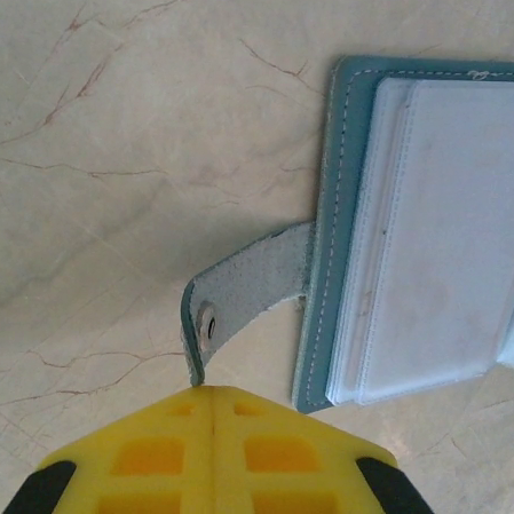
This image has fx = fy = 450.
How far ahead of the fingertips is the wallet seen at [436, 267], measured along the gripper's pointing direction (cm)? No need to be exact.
Approximately 4 cm.

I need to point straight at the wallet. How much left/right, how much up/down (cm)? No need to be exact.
Right by 6 cm, up by 1 cm.

